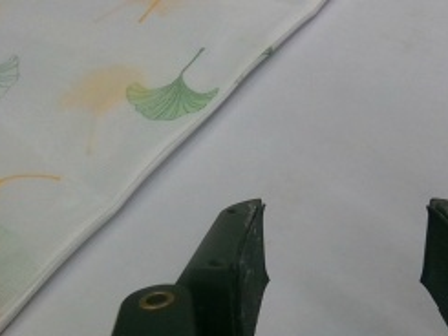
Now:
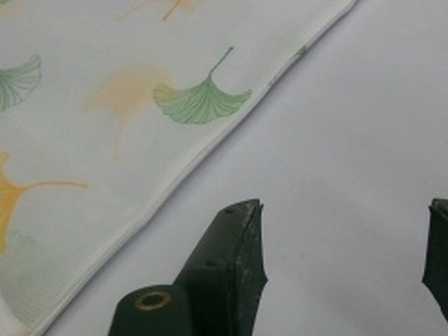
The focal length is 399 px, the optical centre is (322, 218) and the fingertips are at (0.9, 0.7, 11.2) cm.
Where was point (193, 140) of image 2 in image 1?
[162, 135]
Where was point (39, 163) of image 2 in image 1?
[14, 157]
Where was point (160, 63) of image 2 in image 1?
[133, 62]
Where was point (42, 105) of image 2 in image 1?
[19, 102]
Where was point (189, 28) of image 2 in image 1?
[162, 30]
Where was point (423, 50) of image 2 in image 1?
[386, 51]
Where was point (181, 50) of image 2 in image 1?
[154, 50]
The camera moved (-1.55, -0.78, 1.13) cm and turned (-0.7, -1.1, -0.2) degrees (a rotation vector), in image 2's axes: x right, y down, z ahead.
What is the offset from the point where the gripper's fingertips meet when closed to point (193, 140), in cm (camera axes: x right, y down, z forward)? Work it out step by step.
Match in image 1: (162, 135)
Lens distortion: small
Corrected for the turn = (162, 135) rotated by (0.7, 1.1, 0.2) degrees = (171, 130)
Disparity in x = 171 - 193 = -22 px
Pixels from centre = 171 - 322 = -151 px
Depth = (focal length * move right - pixels from centre * move ahead) / disparity = (399 * (-1.55) - (-151) * 1.13) / (-22) = (-618.45 - (-170.63)) / (-22) = -447.82 / (-22) = 20.4 cm
Right of the camera = (x - centre x) * depth / focal length = (193 - 322) * 20.4 / 399 = -6.6 cm
Down from the camera = (y - centre y) * depth / focal length = (140 - 218) * 20.4 / 399 = -4.0 cm
Offset = (right, down, depth) - fingertips = (-6.6, -4.0, 20.4) - (0.9, 0.7, 11.2) = (-7.5, -4.7, 9.2) cm
Between the fingers? no
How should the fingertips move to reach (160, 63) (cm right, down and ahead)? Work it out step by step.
Match in image 1: (133, 62)
Lens distortion: small
Corrected for the turn = (133, 62) rotated by (0.7, 1.1, 0.2) degrees = (142, 57)
Disparity in x = 142 - 160 = -18 px
Pixels from centre = 142 - 322 = -180 px
Depth = (focal length * move right - pixels from centre * move ahead) / disparity = (399 * (-1.55) - (-180) * 1.13) / (-18) = (-618.45 - (-203.4)) / (-18) = -415.05 / (-18) = 23.1 cm
Right of the camera ~ -9.5 cm
Down from the camera ~ -9.1 cm
Offset = (right, down, depth) - fingertips = (-9.5, -9.1, 23.1) - (0.9, 0.7, 11.2) = (-10.4, -9.8, 11.9) cm
Between the fingers? no
